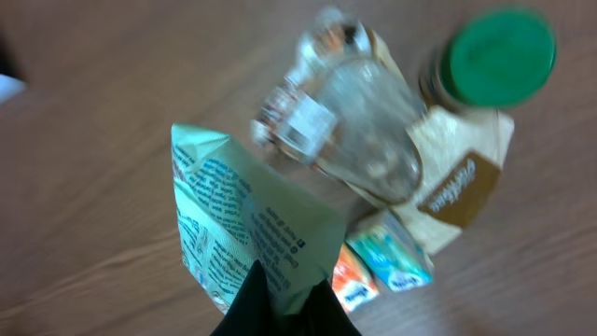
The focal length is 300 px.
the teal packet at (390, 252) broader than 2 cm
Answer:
Yes
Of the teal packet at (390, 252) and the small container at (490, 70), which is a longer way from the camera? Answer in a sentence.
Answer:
Of the teal packet at (390, 252) and the small container at (490, 70), the more distant from the viewpoint is the teal packet.
